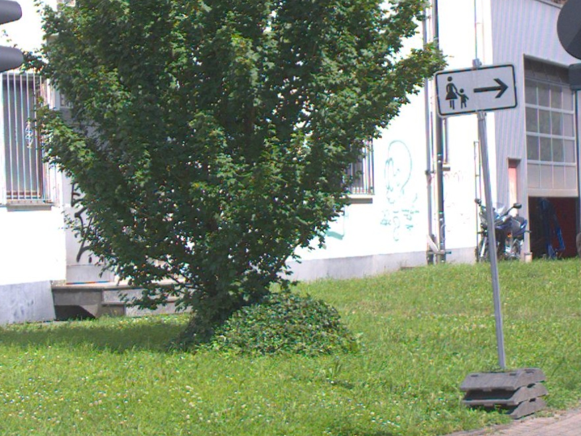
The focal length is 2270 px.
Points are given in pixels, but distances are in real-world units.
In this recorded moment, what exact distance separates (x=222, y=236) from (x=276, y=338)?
1046mm

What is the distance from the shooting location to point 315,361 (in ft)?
59.6

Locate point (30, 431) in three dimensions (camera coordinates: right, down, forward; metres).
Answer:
(-1.62, 1.33, 14.14)

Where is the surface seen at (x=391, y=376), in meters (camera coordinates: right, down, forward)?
(0.77, 1.20, 17.38)

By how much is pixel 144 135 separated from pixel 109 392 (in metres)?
3.29

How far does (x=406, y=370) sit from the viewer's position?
18.1 metres

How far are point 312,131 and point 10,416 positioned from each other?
4.85 m

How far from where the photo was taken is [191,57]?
1926 cm

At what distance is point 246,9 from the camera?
18.8m

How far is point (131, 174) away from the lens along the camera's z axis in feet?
63.7

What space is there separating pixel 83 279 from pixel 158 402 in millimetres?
11823

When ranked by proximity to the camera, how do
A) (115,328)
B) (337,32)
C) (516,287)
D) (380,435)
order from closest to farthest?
1. (380,435)
2. (337,32)
3. (115,328)
4. (516,287)

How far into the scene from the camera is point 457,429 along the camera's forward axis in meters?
14.7

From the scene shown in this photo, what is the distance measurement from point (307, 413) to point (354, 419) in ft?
1.61

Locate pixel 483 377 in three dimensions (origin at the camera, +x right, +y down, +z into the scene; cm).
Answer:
(149, 123, 1768)

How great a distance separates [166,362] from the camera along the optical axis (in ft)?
59.8

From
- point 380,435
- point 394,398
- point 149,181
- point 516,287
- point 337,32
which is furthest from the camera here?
point 516,287

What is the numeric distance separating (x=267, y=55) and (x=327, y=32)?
25.5 inches

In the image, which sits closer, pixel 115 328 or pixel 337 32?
pixel 337 32

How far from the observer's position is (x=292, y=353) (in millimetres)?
18841

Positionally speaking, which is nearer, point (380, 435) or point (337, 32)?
point (380, 435)

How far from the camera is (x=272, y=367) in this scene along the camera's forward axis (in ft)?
59.0

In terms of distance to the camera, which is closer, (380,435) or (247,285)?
(380,435)
